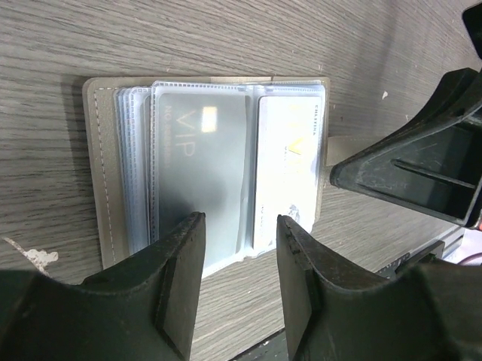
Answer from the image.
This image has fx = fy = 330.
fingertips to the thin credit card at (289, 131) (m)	0.07
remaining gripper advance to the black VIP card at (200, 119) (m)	0.03
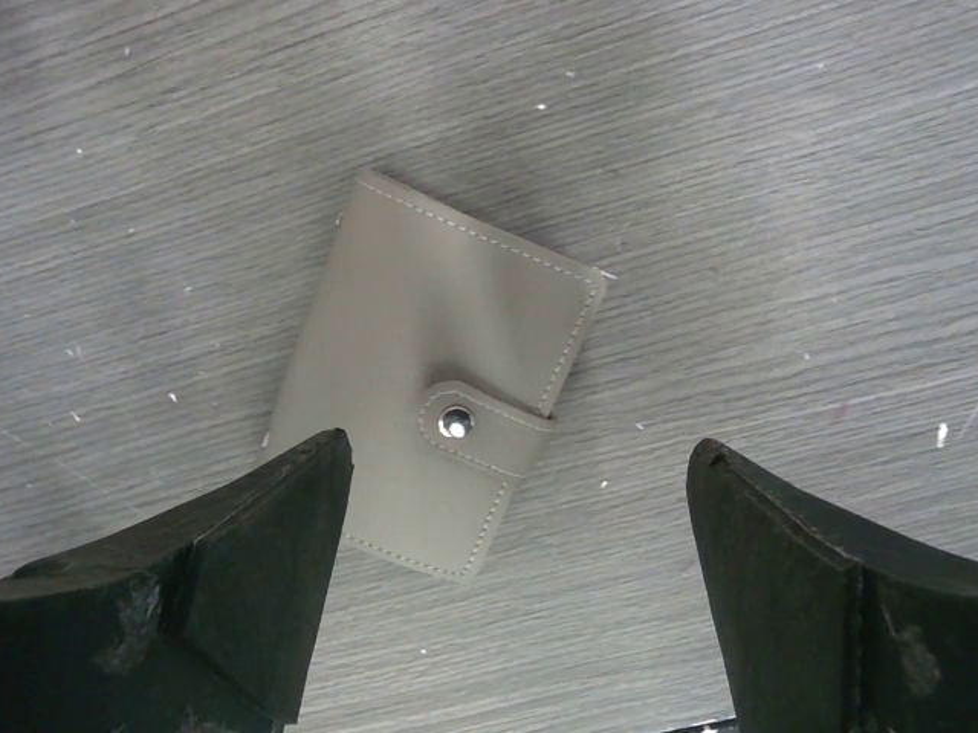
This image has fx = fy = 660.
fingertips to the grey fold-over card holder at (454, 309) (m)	0.06
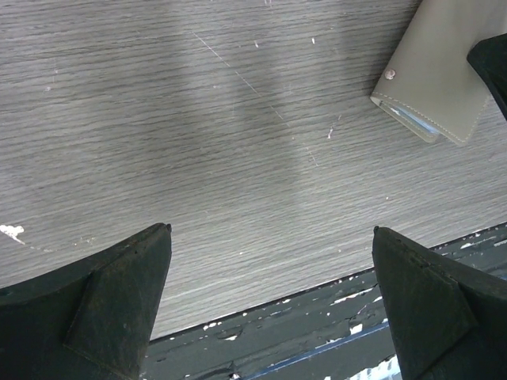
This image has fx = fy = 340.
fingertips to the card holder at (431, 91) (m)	0.14
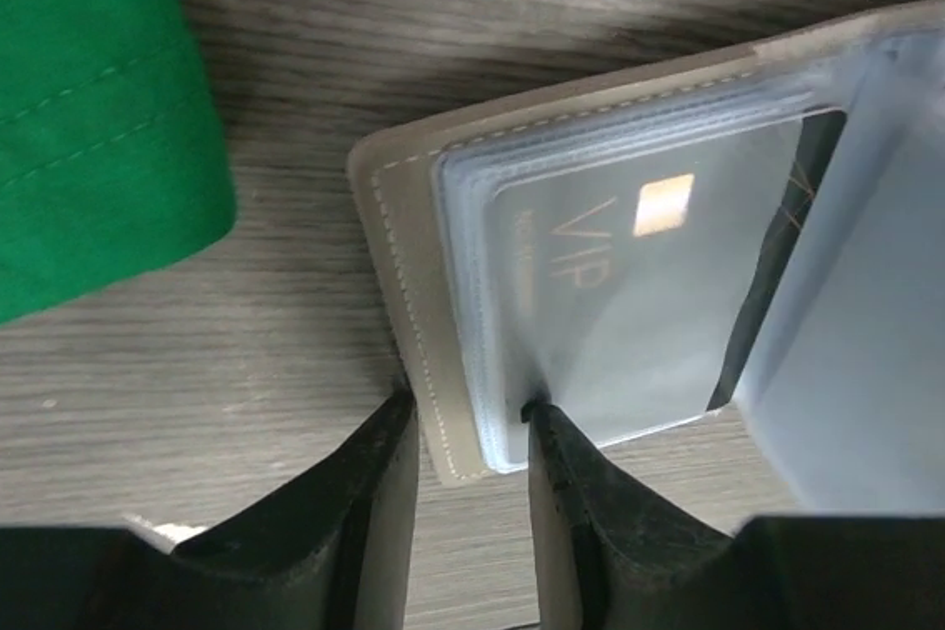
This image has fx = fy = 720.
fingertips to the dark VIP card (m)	0.05
